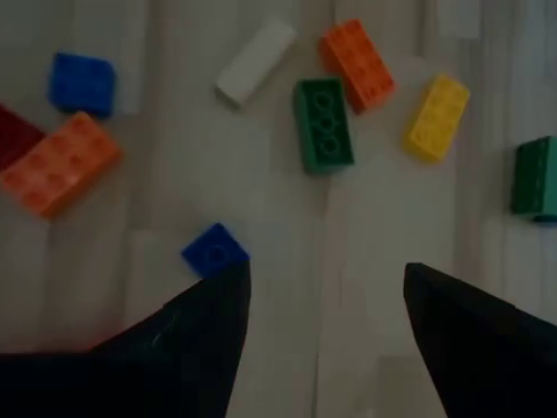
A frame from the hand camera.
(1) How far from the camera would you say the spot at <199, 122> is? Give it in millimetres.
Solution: 269 mm
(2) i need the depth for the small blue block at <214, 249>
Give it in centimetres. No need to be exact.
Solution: 24 cm
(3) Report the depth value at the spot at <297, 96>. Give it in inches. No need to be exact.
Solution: 11 in
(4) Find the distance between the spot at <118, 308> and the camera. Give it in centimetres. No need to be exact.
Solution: 25 cm
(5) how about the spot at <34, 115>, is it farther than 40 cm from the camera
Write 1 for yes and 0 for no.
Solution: 0
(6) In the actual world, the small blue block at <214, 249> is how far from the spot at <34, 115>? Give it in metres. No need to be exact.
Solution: 0.15 m
